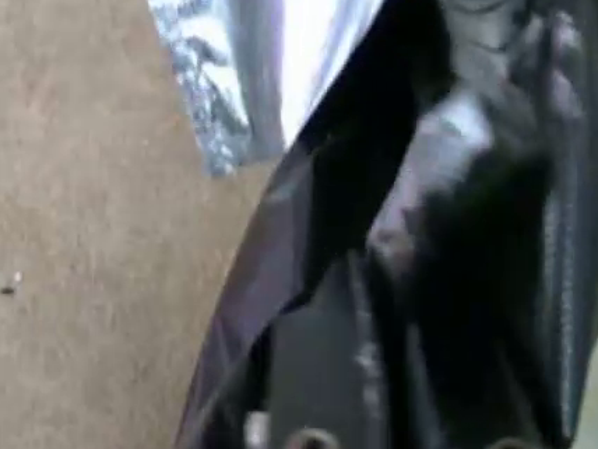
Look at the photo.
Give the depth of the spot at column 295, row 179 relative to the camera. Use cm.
14.7 cm

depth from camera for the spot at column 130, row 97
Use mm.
533 mm

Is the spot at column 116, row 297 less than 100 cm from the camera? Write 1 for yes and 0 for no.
1

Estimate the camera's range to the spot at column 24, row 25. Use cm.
58.2 cm

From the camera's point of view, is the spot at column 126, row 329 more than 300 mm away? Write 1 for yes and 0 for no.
1

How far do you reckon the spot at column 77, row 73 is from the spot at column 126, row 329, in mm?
176 mm

